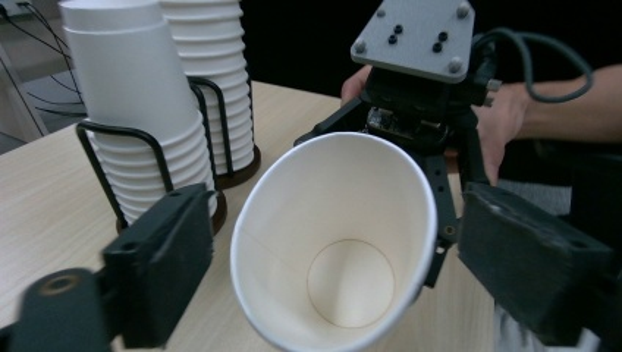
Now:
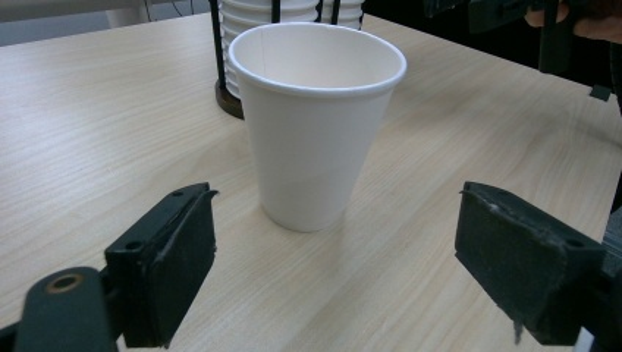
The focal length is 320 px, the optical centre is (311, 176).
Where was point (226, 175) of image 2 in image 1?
hidden
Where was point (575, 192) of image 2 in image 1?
hidden
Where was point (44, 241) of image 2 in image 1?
out of view
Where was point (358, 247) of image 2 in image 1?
out of view
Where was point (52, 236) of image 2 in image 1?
out of view
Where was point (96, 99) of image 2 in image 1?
out of view
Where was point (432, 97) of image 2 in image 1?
hidden
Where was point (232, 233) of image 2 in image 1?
out of view
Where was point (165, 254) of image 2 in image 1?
on the gripper
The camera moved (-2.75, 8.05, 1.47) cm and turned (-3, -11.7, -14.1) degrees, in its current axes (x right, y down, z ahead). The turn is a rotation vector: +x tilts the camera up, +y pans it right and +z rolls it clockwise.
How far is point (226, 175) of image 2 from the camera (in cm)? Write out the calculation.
In image 1: hidden, so can't triangulate
Estimated depth ≈ 24.2 cm
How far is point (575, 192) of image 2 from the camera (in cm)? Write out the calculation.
In image 1: hidden, so can't triangulate
Estimated depth ≈ 26.0 cm
